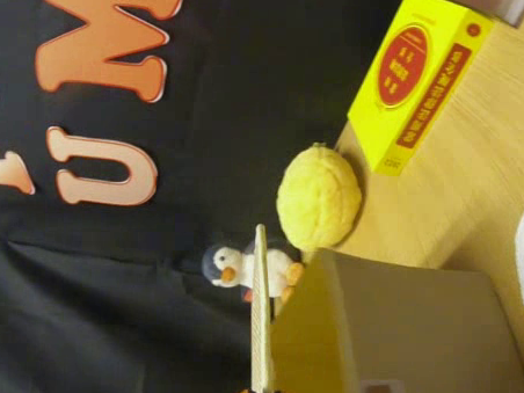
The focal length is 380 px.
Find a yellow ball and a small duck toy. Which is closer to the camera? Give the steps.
Yellow ball: at (319, 197), depth ≈ 57.2 cm
Small duck toy: at (238, 267), depth ≈ 81.1 cm
Comparison: 57.2 < 81.1
Answer: yellow ball
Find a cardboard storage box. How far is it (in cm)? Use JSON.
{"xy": [423, 362], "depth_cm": 20.9}
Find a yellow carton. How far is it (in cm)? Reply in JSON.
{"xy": [417, 78], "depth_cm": 40.9}
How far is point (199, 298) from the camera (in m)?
1.292
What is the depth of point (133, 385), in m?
1.073
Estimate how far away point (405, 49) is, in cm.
44.3
